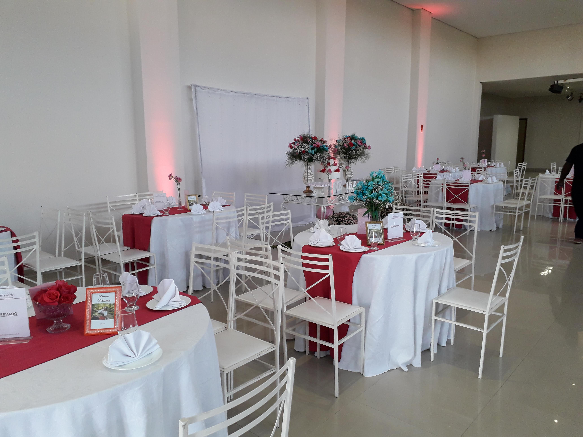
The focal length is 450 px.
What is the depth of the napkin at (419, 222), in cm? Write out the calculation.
Edges: (405, 225), (427, 226)
Actual size ≈ 18.3 cm
Size in the image = √((427 − 405)² + (226 − 225)²) = 22 px
Depth = focal length × actual size / size in the image = 450 × 18.3 / 22 = 374.3 cm
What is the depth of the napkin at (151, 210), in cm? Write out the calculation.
Edges: (143, 214), (162, 214)
Actual size ≈ 18.8 cm
Size in the image = 162 − 143 = 19 px
Depth = focal length × actual size / size in the image = 450 × 18.8 / 19 = 445.3 cm
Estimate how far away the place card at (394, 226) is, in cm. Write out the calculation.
Edges: (395, 212), (394, 240)
Actual size ≈ 22.1 cm
Size in the image = √((395 − 394)² + (240 − 212)²) = 28 px
Depth = focal length × actual size / size in the image = 450 × 22.1 / 28 = 355.2 cm
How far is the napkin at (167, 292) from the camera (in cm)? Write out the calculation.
Edges: (156, 304), (185, 304)
Actual size ≈ 13.7 cm
Size in the image = 185 − 156 = 29 px
Depth = focal length × actual size / size in the image = 450 × 13.7 / 29 = 212.6 cm
